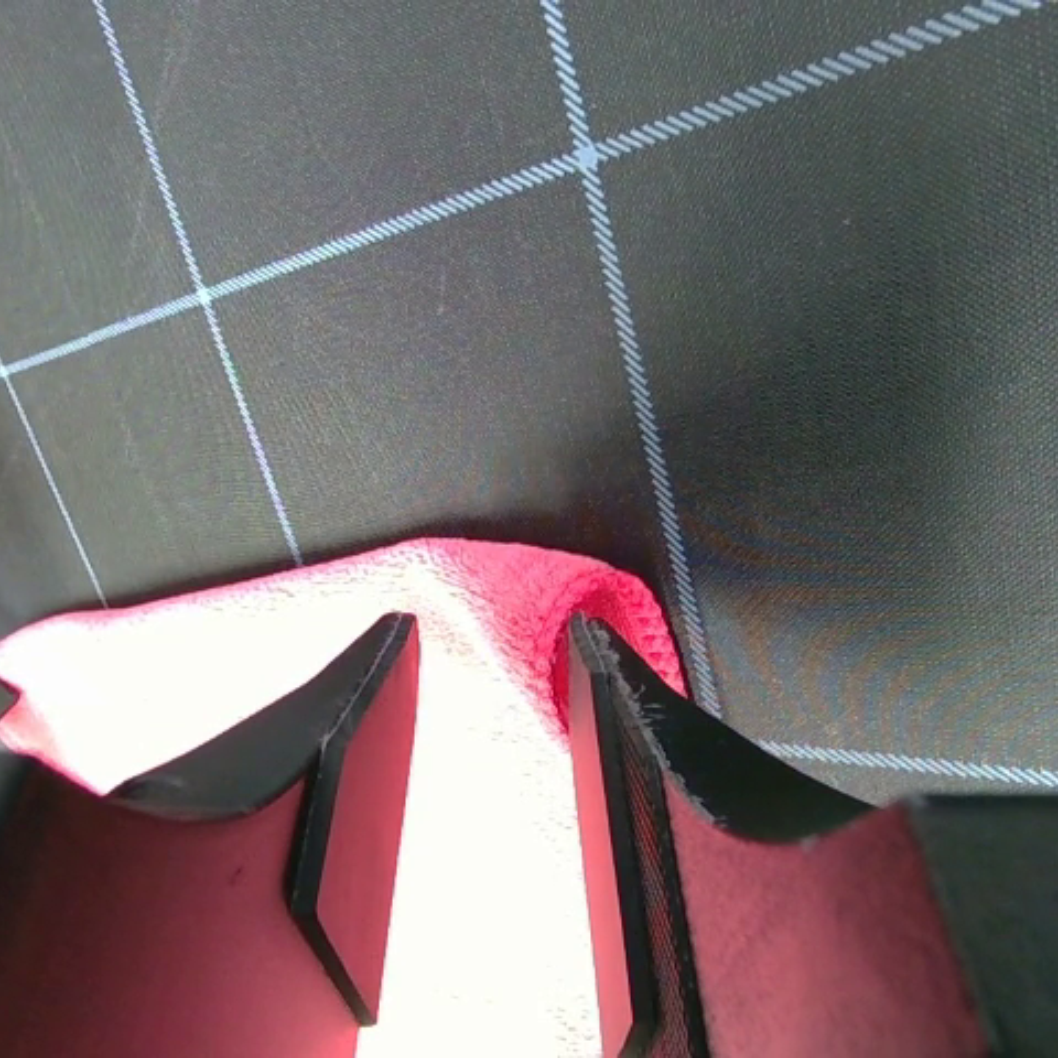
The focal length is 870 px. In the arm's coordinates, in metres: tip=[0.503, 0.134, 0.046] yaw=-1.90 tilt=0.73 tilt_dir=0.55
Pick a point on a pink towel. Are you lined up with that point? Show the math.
Pink towel: pixel (490, 975)
Where the gripper would land if lowered straight down: (529, 603)
Gap right in the picture ≈ -0.012 m
Gap up in the picture ≈ -0.116 m
Picture right, in the arm's axes = (cos(yaw), sin(yaw)) = (cos(-1.90), sin(-1.90)) = (-0.323, -0.946)
Picture up, in the arm's axes = (-sin(yaw), cos(yaw)) = (0.946, -0.323)
Move = gap right * picture right + gap up * picture up = -0.012 * (-0.323, -0.946) + (-0.116) * (0.946, -0.323) = (-0.106, 0.049) m
Goal = tip + move = (0.503, 0.134) + (-0.106, 0.049) = (0.397, 0.183) m
Length of the move = sqrt((-0.106)^2 + 0.049^2) = 0.117 m
Lined up (within 0.02 m)? 0.117 >= 0.02, so no
